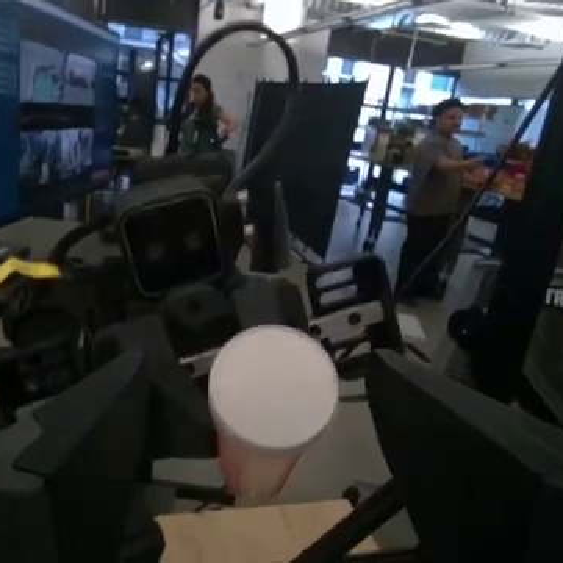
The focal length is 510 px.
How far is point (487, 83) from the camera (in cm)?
461.9
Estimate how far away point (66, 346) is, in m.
0.230
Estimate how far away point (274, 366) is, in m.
0.094
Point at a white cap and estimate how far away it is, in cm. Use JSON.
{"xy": [271, 388], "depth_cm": 9.1}
